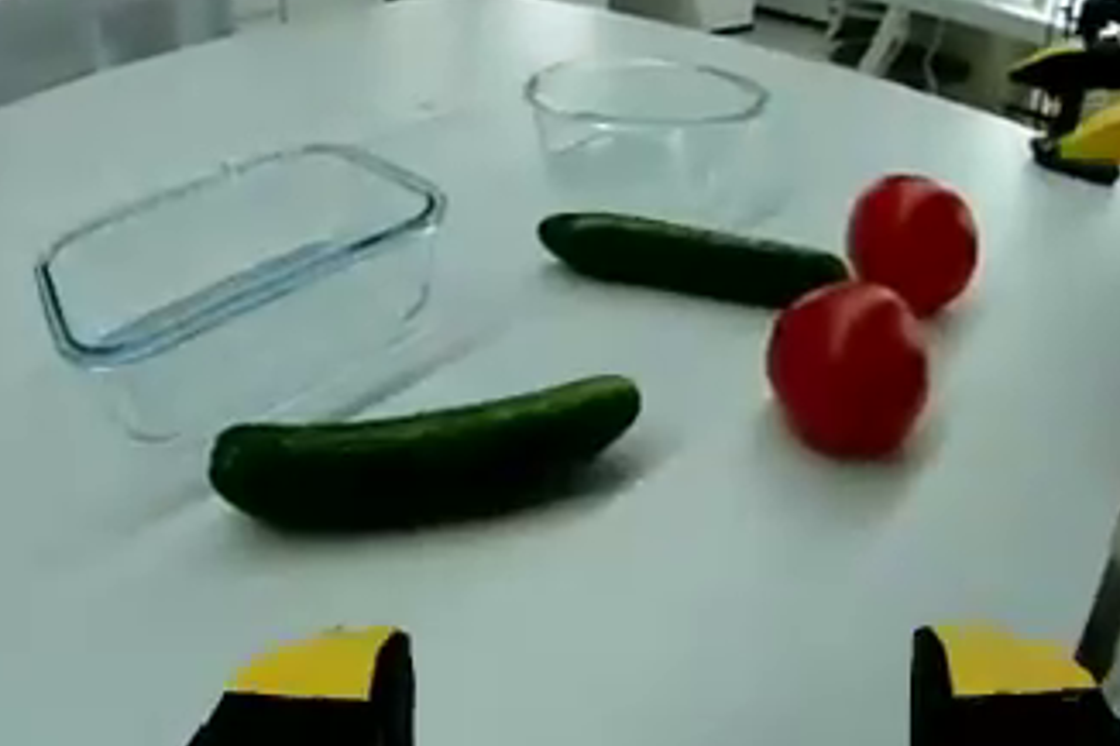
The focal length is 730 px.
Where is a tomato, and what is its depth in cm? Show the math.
Pixel: (846, 355)
Edge pixels: (846, 283), (846, 455)
Size in the image = 455 - 283 = 172 px
Physical size: about 6.6 cm
Depth = focal length * physical size / size in the image = 730 * 6.6 / 172 = 28.0 cm
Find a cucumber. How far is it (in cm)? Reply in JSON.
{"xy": [493, 455], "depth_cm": 23.8}
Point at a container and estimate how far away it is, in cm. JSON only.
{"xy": [228, 300], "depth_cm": 24.3}
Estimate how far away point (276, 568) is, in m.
0.21
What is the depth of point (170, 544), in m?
0.21
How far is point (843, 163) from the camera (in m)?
0.56
